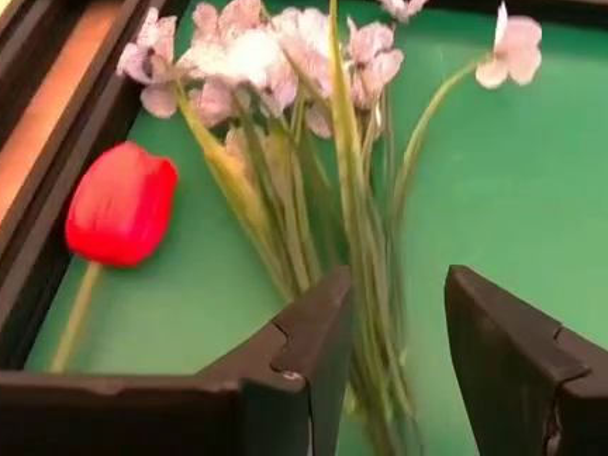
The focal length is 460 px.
Query: Before I do anything, I need to know how wide the red tulip is. Answer in a sentence.
Result: I'd put it at 36 mm.
Query: At what distance from the camera does the red tulip appear? Tell me briefly.
Result: About 174 mm.
Query: Let me know the depth of the white spray. Tell me briefly.
Result: Approximately 207 mm.
